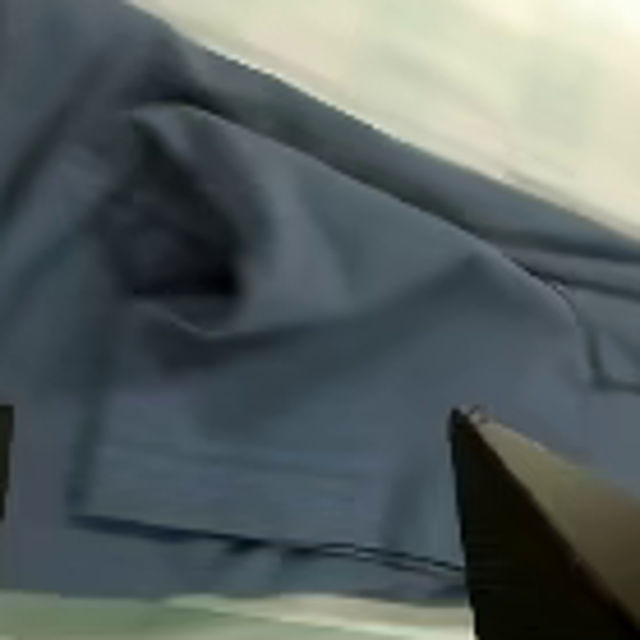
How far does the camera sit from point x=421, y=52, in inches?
Estimated at 15.9 inches.

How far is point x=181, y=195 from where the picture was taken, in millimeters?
Looks like 354 millimeters.

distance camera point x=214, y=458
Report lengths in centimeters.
Looks like 36.2 centimeters.

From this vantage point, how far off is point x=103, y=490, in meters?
It's roughly 0.343 meters from the lens.

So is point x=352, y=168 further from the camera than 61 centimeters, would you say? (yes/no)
No

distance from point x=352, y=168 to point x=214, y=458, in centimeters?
Around 11.1 centimeters, point to point.

